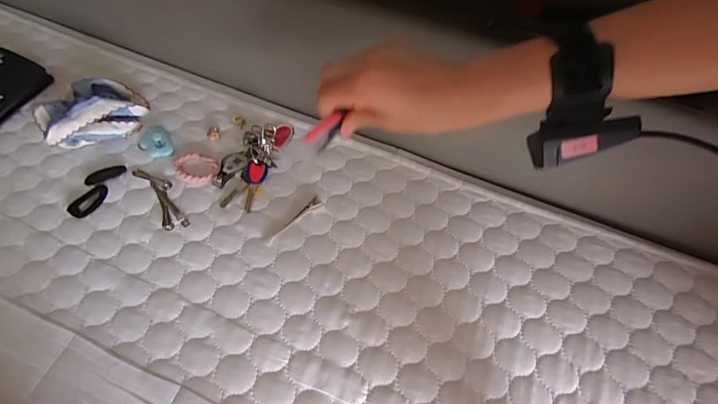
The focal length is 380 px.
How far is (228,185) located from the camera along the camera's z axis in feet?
1.61

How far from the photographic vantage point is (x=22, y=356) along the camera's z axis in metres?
0.39

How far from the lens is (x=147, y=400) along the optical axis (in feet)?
1.22

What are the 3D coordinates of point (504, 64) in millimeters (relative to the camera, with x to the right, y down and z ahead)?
(104, -98, 270)

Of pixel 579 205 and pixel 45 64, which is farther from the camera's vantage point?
pixel 45 64

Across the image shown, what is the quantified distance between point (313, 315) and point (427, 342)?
0.13 metres

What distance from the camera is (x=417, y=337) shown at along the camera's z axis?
407mm

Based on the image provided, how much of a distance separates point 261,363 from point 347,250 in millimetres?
154

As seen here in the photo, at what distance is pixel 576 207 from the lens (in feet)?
1.63

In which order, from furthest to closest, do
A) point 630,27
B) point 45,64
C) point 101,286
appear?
1. point 45,64
2. point 101,286
3. point 630,27

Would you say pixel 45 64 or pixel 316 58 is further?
pixel 45 64

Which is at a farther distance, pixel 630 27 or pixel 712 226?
pixel 712 226

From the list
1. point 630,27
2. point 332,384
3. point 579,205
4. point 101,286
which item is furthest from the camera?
point 579,205

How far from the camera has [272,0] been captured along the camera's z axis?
43.8cm

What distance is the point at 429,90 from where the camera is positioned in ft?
0.91

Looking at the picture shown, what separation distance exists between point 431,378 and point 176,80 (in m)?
0.55

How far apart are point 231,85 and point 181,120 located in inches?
3.80

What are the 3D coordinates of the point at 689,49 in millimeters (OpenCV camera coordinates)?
(211, -98, 241)

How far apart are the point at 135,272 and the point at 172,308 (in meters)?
0.07

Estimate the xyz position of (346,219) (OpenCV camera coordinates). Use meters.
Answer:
(-0.016, 0.023, 0.475)

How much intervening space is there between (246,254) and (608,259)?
43.1cm

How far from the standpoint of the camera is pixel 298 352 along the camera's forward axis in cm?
39.8

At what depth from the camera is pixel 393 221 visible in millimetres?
476
